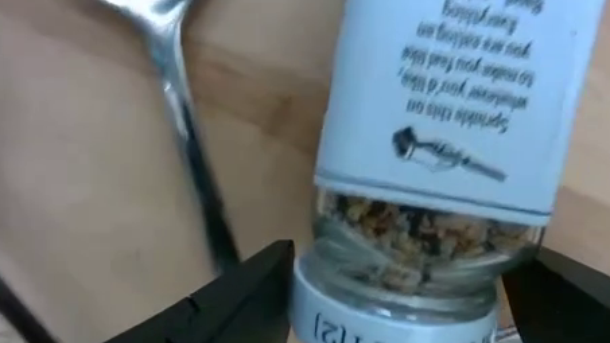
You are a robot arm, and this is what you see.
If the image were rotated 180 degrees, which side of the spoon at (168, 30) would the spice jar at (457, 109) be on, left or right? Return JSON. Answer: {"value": "left"}
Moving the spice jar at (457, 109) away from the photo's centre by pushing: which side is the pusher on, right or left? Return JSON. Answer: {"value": "left"}
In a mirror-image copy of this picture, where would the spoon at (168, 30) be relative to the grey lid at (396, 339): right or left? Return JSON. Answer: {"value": "right"}
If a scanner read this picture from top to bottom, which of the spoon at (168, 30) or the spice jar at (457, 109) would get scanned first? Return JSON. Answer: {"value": "the spoon"}
